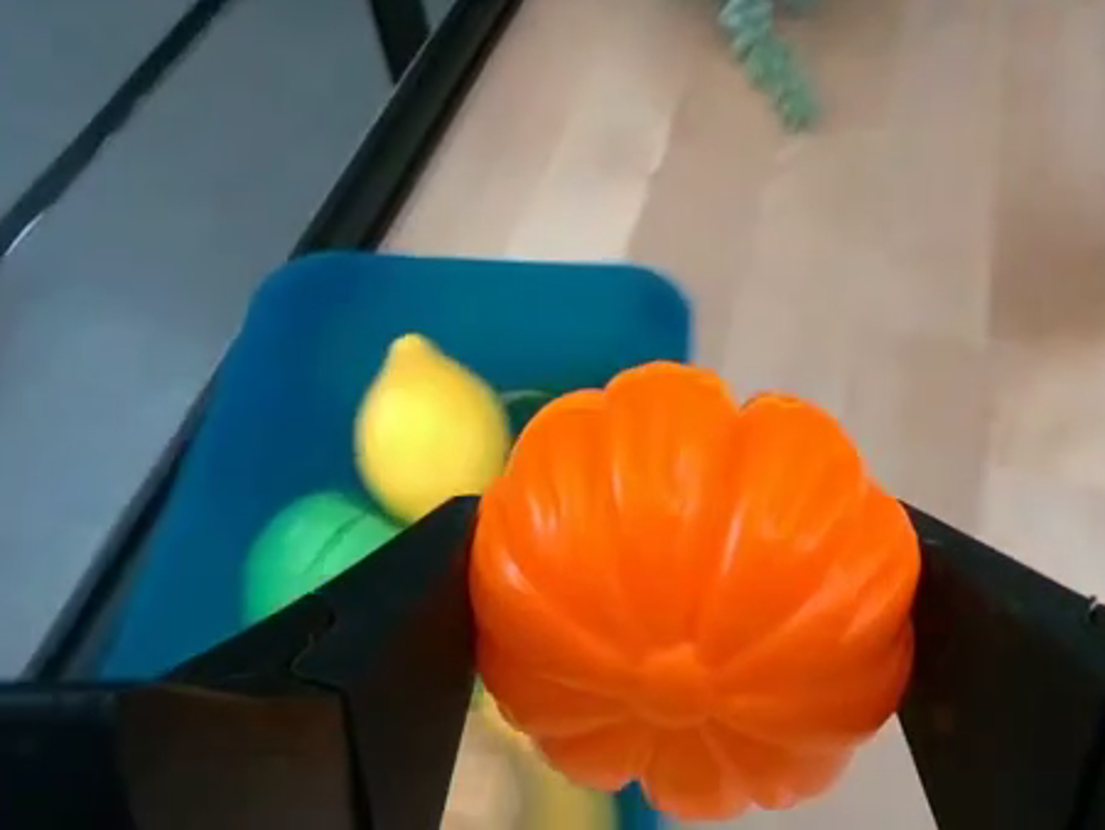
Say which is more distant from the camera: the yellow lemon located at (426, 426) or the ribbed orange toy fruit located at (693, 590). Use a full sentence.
Comparing how far the yellow lemon located at (426, 426) and the ribbed orange toy fruit located at (693, 590) are from the camera, the farther is the yellow lemon.

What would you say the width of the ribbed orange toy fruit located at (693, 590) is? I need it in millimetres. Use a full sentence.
The real width of the ribbed orange toy fruit located at (693, 590) is roughly 47 millimetres.

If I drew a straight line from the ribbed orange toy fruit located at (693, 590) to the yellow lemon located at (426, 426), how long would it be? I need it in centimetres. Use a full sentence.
The 3D distance between the ribbed orange toy fruit located at (693, 590) and the yellow lemon located at (426, 426) comes to 15.8 centimetres.

